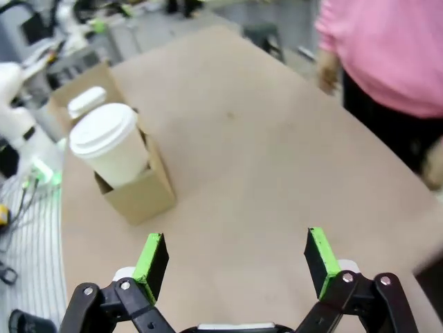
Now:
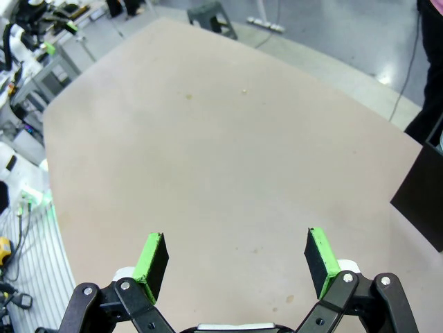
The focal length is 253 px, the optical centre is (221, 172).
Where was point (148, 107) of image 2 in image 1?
[186, 116]
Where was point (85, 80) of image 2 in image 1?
[126, 69]
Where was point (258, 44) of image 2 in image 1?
[304, 76]
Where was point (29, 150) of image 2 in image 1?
[52, 123]
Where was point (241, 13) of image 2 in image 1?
[294, 41]
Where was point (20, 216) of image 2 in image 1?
[25, 189]
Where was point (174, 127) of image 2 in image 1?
[210, 145]
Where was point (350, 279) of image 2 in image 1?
on the gripper
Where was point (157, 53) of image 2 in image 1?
[207, 61]
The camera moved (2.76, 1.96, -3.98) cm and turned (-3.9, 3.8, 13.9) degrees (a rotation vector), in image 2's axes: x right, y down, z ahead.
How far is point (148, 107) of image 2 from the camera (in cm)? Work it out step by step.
Same point in image 1: (186, 116)
Lens distortion: small
With the camera's turn undone = (186, 116) rotated by (3.9, -3.8, -13.9) degrees = (153, 109)
Disparity in x = 153 − 148 = 5 px, too small to triangulate
Depth ≈ 55.4 cm
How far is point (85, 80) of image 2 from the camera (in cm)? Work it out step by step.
Same point in image 1: (126, 69)
Lens distortion: too large to triangulate
Depth ≈ 77.2 cm
